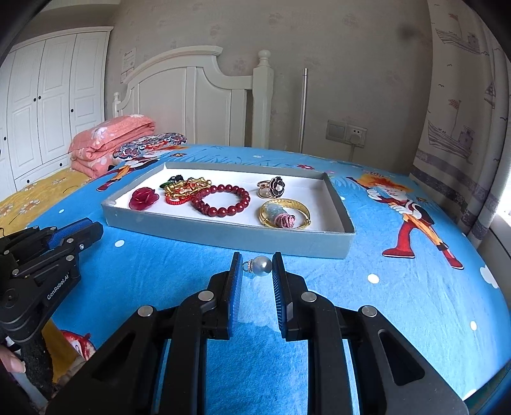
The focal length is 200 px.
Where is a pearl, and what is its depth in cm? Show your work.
Position in the image: (261, 264)
Endpoints: (261, 255), (261, 276)
Size in the image = 276 − 255 = 21 px
Physical size ≈ 1.4 cm
Depth = focal length × physical size / size in the image = 200 × 1.4 / 21 = 13.3 cm
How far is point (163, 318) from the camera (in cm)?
6.6
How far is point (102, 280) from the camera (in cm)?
13.7
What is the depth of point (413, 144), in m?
0.61
